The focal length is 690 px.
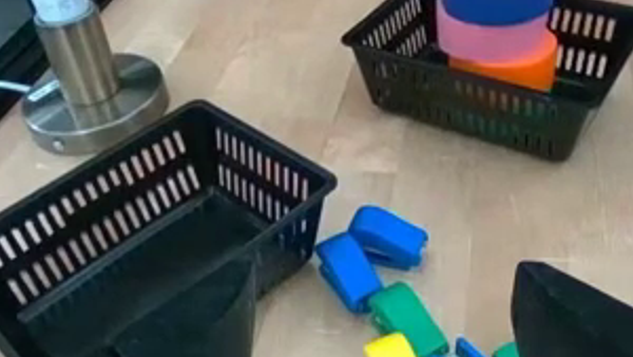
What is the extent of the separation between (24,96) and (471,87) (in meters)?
0.334

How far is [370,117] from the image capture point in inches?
17.75

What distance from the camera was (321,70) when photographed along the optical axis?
0.501 metres

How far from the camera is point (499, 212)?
37.3 cm

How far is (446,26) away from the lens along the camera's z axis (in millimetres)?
400

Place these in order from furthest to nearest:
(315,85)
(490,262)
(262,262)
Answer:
(315,85) → (490,262) → (262,262)

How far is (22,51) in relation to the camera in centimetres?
55.6

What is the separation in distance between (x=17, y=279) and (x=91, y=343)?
0.161 feet

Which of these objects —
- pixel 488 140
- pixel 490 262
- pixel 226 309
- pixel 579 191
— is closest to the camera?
pixel 226 309

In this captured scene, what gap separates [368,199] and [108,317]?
15.4cm

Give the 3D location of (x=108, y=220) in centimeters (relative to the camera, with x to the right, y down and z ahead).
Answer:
(-11.1, 2.3, 36.6)

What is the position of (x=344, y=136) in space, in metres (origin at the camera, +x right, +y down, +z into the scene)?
(0.018, -0.027, 0.440)

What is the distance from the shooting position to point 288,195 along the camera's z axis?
13.86 inches

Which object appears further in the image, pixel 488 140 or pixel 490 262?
pixel 488 140

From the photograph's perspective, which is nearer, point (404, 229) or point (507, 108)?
point (404, 229)

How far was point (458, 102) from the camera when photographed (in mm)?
407

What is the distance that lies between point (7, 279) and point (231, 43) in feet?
0.916

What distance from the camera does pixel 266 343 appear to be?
32.4cm

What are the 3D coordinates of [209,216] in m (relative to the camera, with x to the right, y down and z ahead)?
(-0.061, 0.022, 0.390)

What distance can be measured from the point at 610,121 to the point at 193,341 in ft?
1.315

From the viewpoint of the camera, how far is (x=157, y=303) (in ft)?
1.146

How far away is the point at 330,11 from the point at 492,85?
0.736ft

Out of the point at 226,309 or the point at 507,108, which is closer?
the point at 226,309
